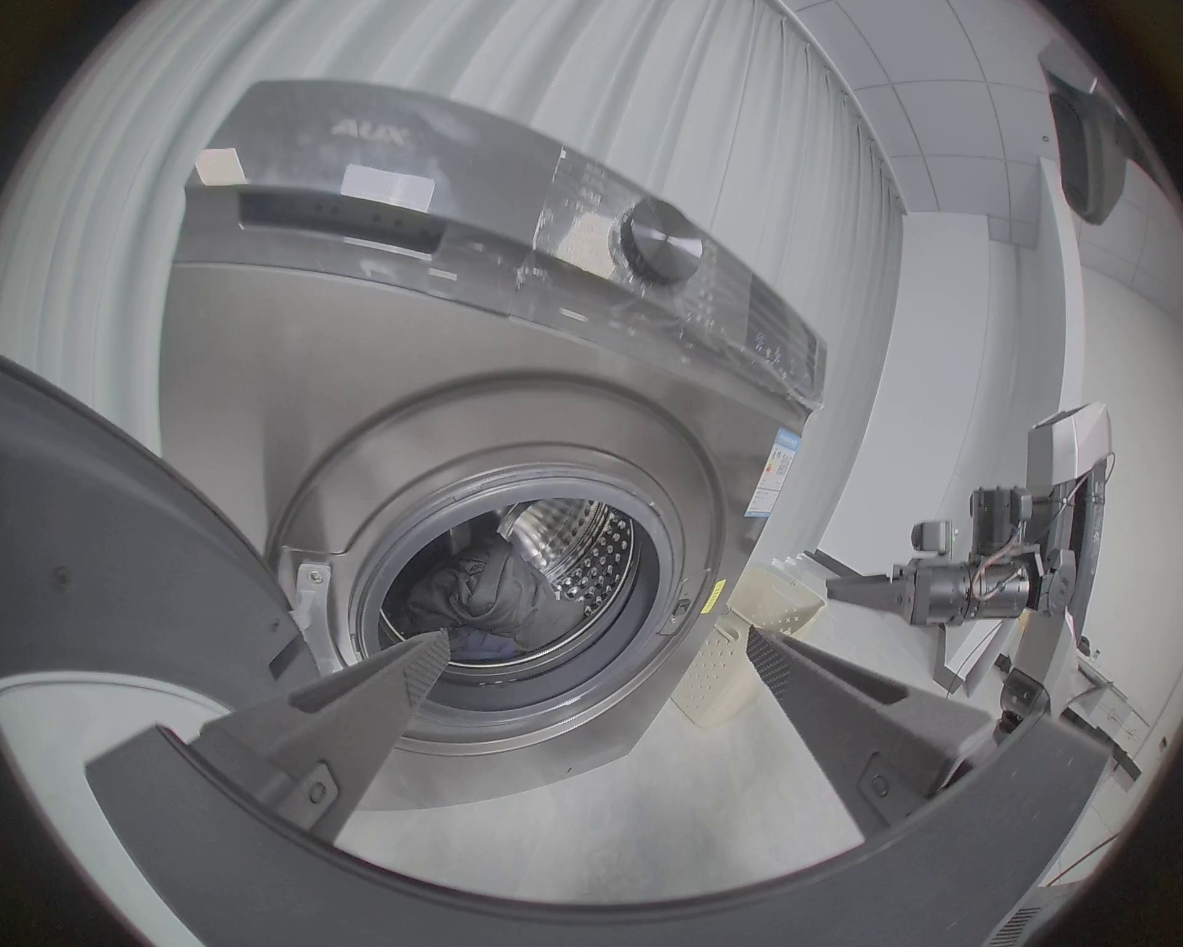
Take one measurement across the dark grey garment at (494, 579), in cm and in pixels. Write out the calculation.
Actual size ≈ 13.7 cm
Endpoints: (487, 631), (501, 536)
Size in the image = √((501 − 487)² + (631 − 536)²) = 96 px
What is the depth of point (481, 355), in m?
0.17
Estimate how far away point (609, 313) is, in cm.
18.6
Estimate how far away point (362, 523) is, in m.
0.18
